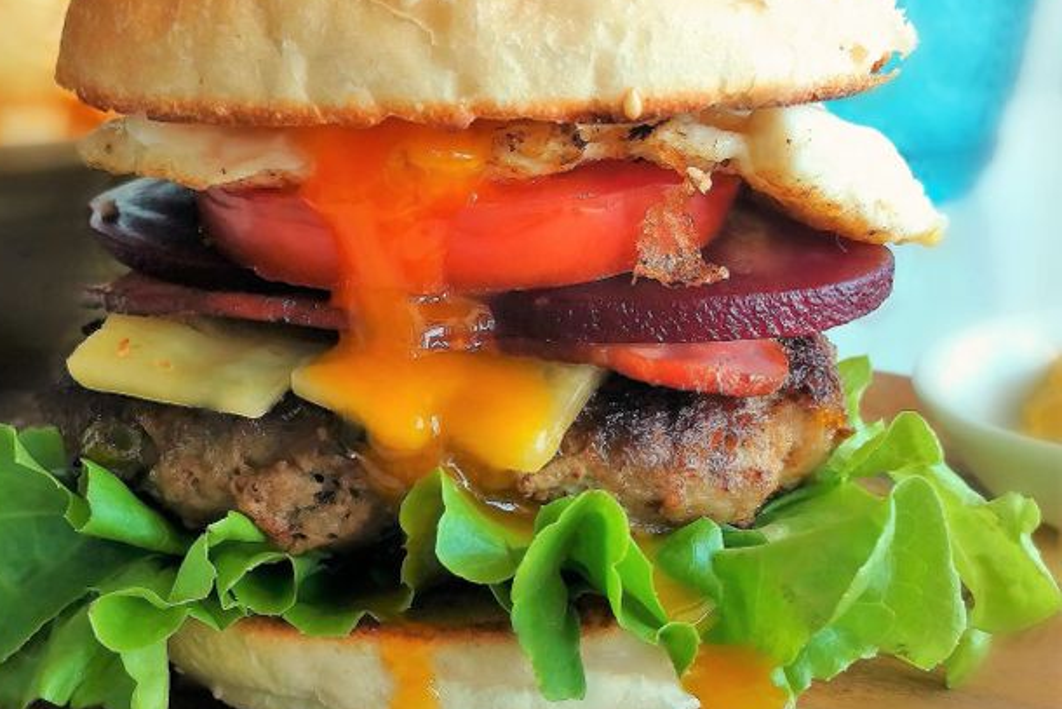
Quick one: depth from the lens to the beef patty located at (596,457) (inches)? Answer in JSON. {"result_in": 15.2}
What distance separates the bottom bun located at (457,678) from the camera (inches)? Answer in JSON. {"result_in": 15.3}
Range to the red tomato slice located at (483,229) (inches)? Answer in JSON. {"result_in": 15.0}
